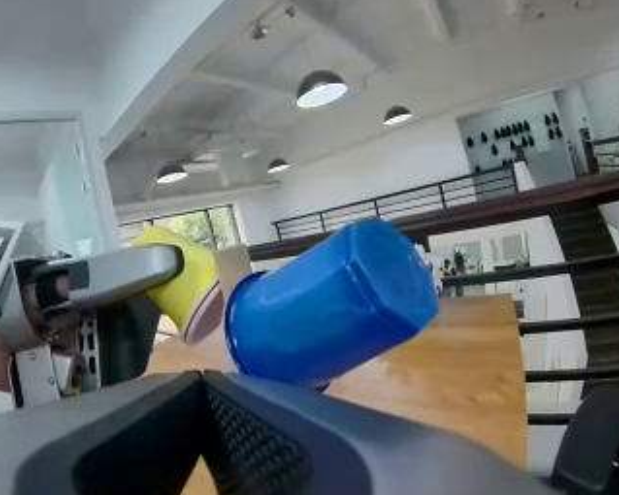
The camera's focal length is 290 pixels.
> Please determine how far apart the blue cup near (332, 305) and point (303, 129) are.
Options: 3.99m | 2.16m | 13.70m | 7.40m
7.40m
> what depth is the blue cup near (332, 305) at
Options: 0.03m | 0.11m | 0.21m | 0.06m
0.11m
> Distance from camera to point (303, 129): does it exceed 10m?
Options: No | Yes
No
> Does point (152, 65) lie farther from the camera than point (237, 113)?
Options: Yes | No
No
